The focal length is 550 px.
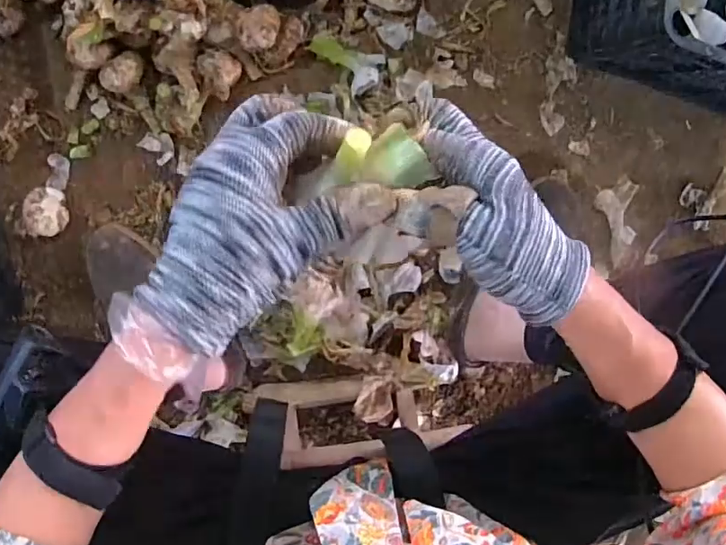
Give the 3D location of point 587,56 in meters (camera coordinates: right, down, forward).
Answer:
(0.280, -0.254, 0.596)

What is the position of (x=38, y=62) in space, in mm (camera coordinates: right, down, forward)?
(-409, -260, 573)

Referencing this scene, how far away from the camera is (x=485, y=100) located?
623 millimetres

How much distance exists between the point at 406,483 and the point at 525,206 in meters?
0.262

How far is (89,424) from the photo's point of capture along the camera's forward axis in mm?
242

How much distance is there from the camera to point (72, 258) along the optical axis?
0.635m

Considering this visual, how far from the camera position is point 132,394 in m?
0.244

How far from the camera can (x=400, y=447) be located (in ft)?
1.496

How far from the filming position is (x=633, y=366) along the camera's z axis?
0.277m

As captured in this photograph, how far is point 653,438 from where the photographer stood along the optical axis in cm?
30.6

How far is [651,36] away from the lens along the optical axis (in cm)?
47.0

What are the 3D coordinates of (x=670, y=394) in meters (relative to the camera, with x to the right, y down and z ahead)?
(0.182, 0.075, 0.284)

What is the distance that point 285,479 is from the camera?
547 millimetres
